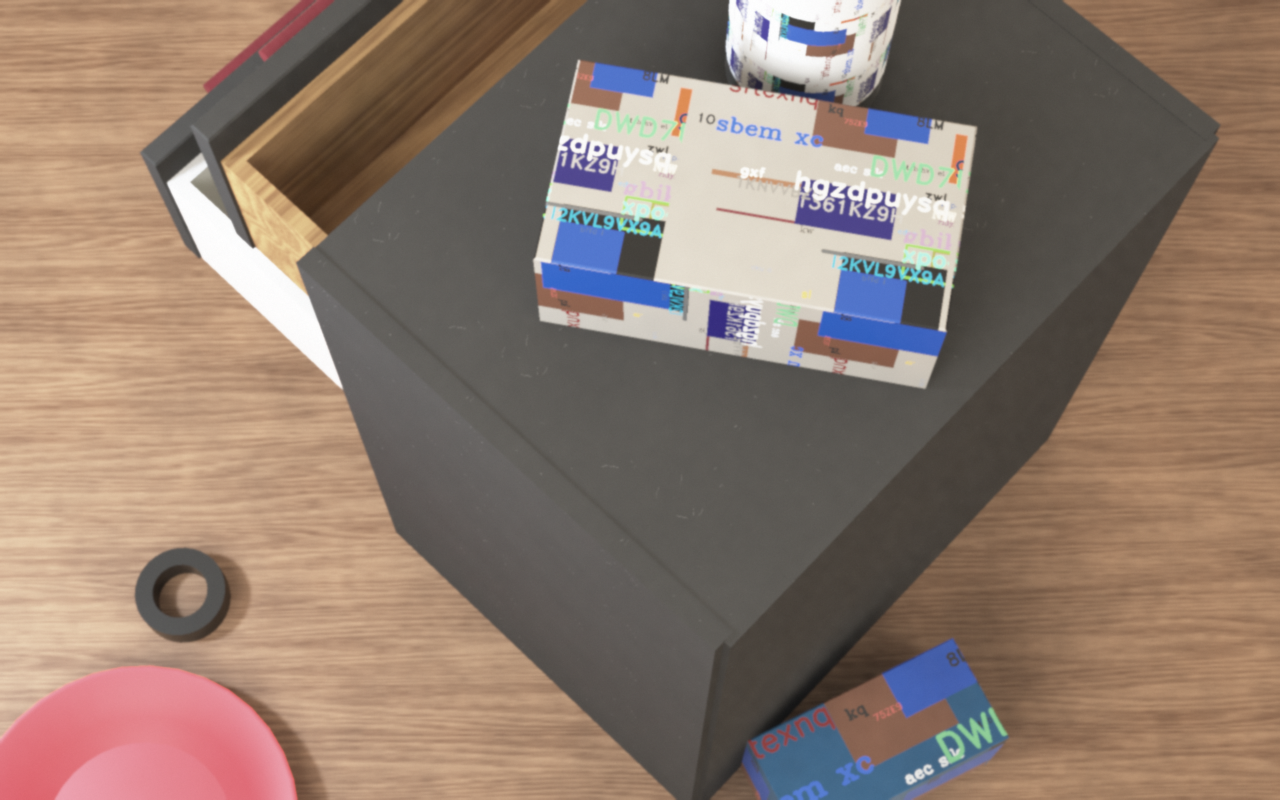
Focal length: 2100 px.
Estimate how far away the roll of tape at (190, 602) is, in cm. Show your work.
True size: about 5.7 cm
Opposite edges: (149, 561), (216, 628)
Size in the image = sqrt((216 - 149)^2 + (628 - 561)^2) = 95 px
Depth = focal length * true size / size in the image = 2100 * 5.7 / 95 = 126.0 cm
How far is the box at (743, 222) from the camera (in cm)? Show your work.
True size: about 16.2 cm
Opposite edges: (549, 190), (957, 258)
Size in the image = sqrt((957 - 549)^2 + (258 - 190)^2) = 414 px
Depth = focal length * true size / size in the image = 2100 * 16.2 / 414 = 82.2 cm
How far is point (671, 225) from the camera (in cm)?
82.2
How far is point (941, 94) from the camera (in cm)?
91.5
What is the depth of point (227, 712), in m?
1.20
